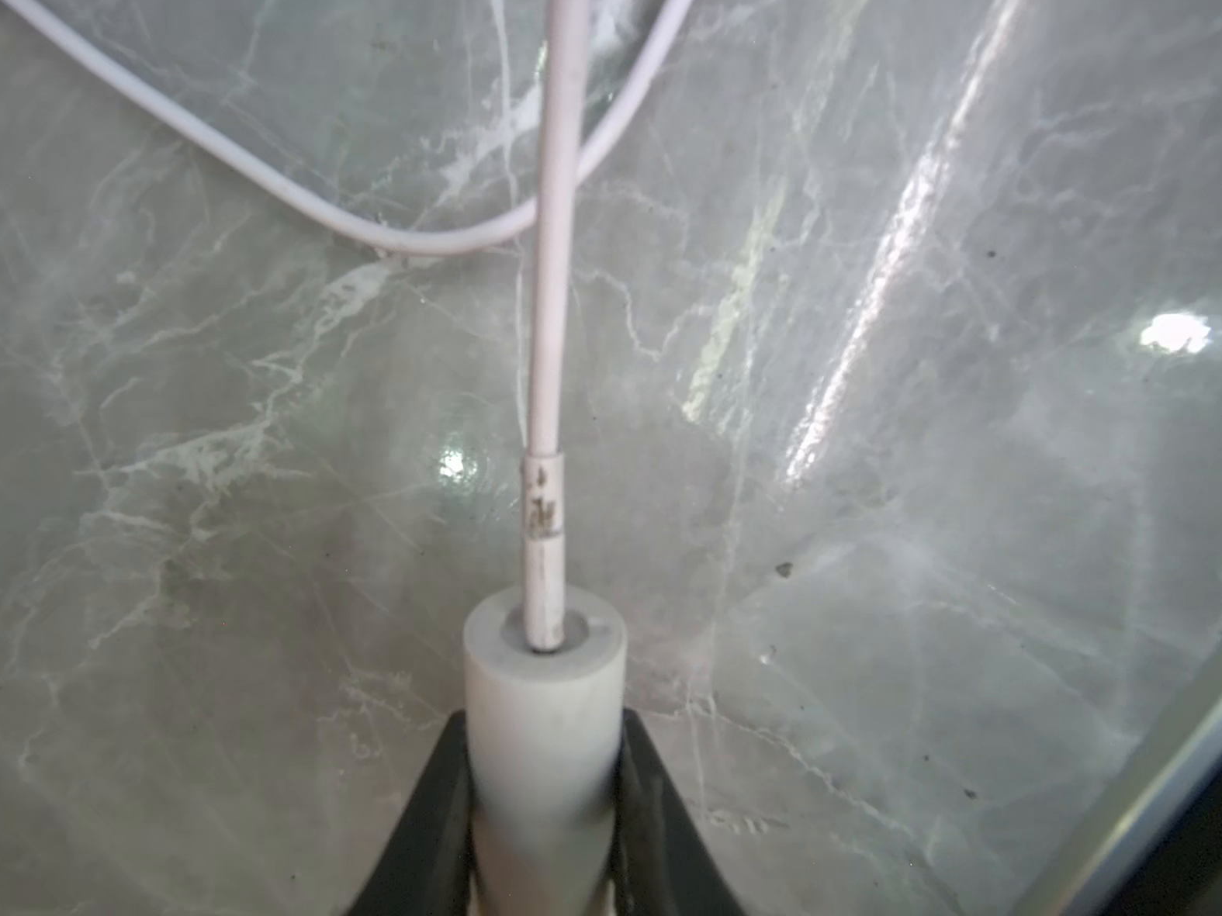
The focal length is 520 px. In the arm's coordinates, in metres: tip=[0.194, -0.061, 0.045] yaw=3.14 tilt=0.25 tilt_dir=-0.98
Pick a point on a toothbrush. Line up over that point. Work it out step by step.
Toothbrush: at (542, 678)
Spot straight below the gripper: (547, 737)
Offset right in the image ≈ 0.002 m
Offset up in the image ≈ 0.028 m
Image right, in the arm's axes = (cos(yaw), sin(yaw)) = (cos(3.14), sin(3.14)) = (-1.000, 0.002)
Image up, in the arm's axes = (-sin(yaw), cos(yaw)) = (-0.002, -1.000)
Move = offset right × image right + offset up × image up = 0.002 × (-1.000, 0.002) + 0.028 × (-0.002, -1.000) = (-0.002, -0.028) m
New position = tip + move = (0.194, -0.061) + (-0.002, -0.028) = (0.192, -0.089) m
Distance to move = √((-0.002)² + (-0.028)²) = 0.028 m
Lined up to begin with (within 0.02 m)? 0.028 ≥ 0.02, so no
